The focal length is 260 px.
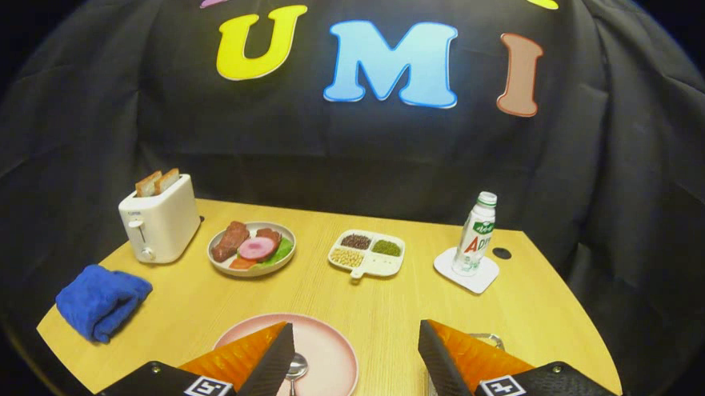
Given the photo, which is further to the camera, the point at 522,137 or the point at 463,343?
the point at 522,137

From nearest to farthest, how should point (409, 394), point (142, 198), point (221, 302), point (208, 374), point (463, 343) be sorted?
1. point (208, 374)
2. point (463, 343)
3. point (409, 394)
4. point (221, 302)
5. point (142, 198)

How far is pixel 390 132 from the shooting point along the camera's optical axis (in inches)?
27.27

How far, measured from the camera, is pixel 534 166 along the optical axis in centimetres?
65.5

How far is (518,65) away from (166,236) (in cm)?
103.4

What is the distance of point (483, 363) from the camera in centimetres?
7.8

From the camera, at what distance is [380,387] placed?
0.800ft

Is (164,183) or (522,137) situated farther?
(522,137)

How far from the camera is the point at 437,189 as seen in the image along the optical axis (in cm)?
73.3

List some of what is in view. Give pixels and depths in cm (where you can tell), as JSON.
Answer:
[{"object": "pink plate", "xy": [330, 355], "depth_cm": 29.3}, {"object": "wooden table", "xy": [395, 300], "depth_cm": 42.6}, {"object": "wire cutlery holder", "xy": [431, 392]}]

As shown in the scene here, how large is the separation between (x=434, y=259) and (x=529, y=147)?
0.487 m

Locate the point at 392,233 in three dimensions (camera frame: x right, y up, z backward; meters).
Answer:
(0.107, -0.108, -0.693)

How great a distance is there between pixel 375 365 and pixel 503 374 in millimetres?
285

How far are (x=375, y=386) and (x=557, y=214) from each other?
79.4 cm

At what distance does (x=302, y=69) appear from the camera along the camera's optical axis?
647mm

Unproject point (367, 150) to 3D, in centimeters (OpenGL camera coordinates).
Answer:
(4.1, 15.2, -72.1)

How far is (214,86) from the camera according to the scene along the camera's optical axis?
690 mm

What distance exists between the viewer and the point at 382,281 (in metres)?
0.483
